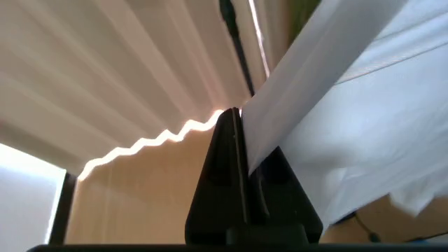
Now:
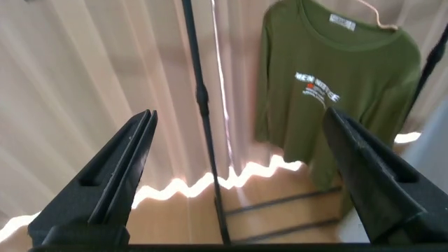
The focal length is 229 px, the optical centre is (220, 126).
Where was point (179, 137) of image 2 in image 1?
[211, 66]
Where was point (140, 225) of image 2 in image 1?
[190, 156]
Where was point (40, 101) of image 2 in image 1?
[67, 51]
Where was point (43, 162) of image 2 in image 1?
[91, 110]
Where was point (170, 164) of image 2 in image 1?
[207, 96]
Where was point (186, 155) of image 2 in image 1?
[222, 85]
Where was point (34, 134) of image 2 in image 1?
[74, 85]
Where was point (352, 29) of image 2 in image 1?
out of view
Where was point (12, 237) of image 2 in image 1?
[91, 174]
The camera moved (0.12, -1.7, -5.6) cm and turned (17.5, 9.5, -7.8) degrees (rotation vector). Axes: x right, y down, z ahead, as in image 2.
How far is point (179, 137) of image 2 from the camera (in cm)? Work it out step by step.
In image 1: (211, 66)
Lens distortion: small
Corrected for the turn = (211, 66) rotated by (-17.5, -9.5, 7.8) degrees = (177, 134)
Disparity in y = 134 - 137 = -3 px, too small to triangulate
Depth by eye ~ 99.3 cm
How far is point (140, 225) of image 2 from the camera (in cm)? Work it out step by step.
In image 1: (190, 156)
Lens distortion: small
Corrected for the turn = (190, 156) rotated by (-17.5, -9.5, 7.8) degrees = (136, 227)
Disparity in x = 136 - 140 = -4 px, too small to triangulate
Depth by eye ~ 115.7 cm
